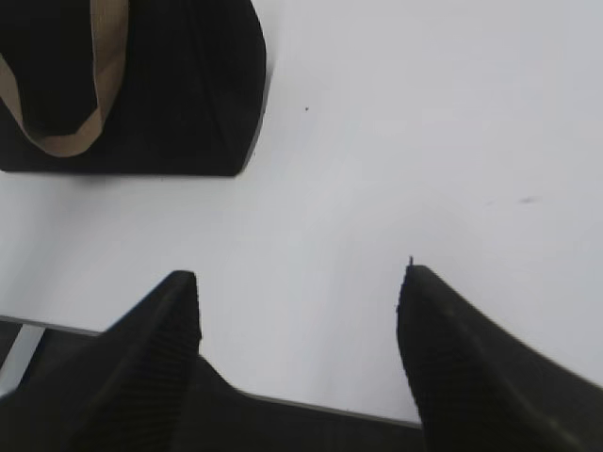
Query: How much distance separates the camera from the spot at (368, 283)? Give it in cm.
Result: It's roughly 35.0 cm from the lens.
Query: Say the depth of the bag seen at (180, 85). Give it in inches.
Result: Its depth is about 13.7 in.
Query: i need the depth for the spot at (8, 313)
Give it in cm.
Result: Close to 37.4 cm.
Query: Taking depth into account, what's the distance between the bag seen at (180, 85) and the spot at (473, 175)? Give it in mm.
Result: About 247 mm, straight-line.
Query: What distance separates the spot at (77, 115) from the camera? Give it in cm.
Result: That's 38.5 cm.
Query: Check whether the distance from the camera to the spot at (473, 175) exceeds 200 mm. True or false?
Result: True
